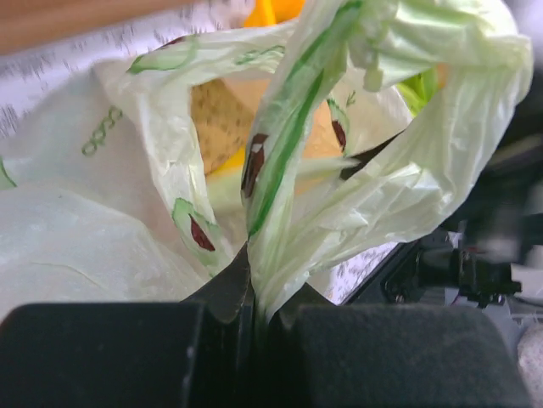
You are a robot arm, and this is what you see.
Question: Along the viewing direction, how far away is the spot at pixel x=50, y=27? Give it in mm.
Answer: roughly 269 millimetres

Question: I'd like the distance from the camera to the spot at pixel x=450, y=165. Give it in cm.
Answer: roughly 8.4 centimetres

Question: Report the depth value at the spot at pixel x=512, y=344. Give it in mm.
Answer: roughly 686 millimetres

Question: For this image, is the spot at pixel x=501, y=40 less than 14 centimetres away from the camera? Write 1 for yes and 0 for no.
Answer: 1

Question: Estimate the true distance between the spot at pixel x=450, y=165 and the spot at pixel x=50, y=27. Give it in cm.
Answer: roughly 31.9 centimetres

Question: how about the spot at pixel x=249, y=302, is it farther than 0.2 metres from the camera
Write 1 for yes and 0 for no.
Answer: 0

